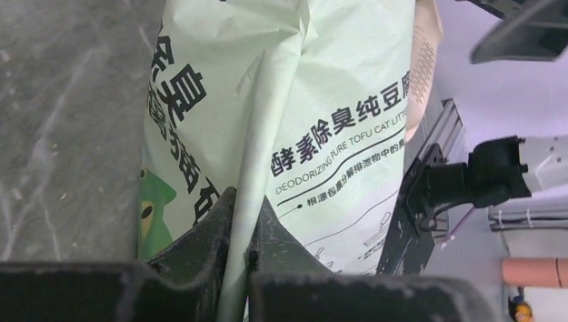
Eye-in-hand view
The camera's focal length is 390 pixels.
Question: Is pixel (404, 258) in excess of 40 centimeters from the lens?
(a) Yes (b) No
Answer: a

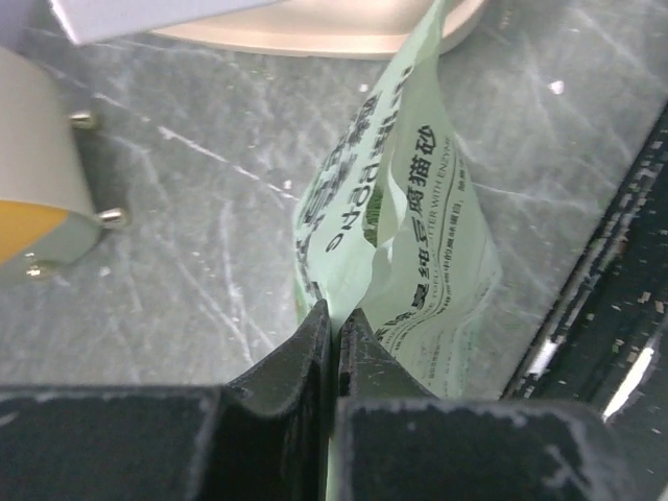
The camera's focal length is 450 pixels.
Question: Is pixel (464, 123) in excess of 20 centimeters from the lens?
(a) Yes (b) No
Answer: a

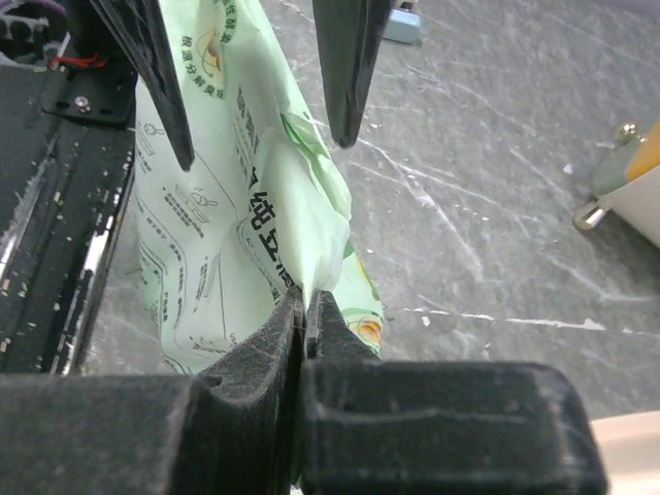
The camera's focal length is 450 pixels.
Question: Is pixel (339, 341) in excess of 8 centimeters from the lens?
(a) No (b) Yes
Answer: b

